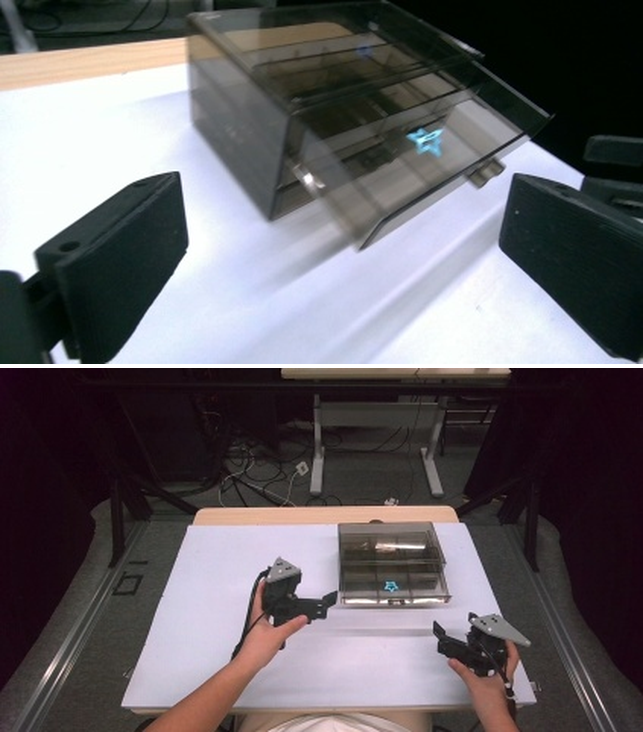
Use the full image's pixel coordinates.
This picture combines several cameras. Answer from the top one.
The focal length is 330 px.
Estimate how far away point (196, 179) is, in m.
0.269
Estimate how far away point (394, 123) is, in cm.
25.3
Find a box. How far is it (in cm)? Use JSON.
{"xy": [250, 130], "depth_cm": 22.3}
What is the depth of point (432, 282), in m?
0.253
